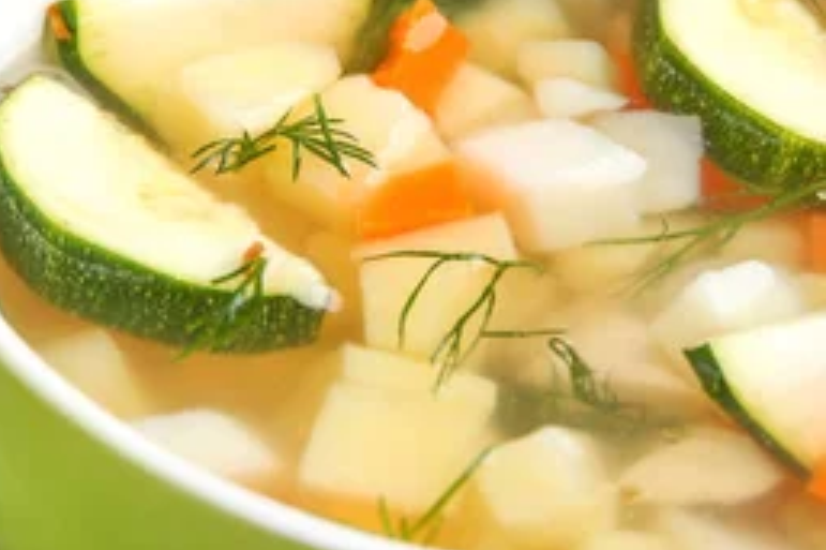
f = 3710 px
Say how far the zucchini slice at column 136, row 233 is from the carrot slice at column 422, row 56.
a: 18.6 cm b: 12.4 cm c: 5.6 cm d: 8.3 cm
c: 5.6 cm
Tell me how far into the scene the potato cube at column 396, row 442 sits, measured from the camera.
a: 28.3 cm b: 42.8 cm
b: 42.8 cm
Depth estimate for the zucchini slice at column 136, row 233, please.
a: 44.4 cm b: 31.2 cm c: 21.9 cm
a: 44.4 cm
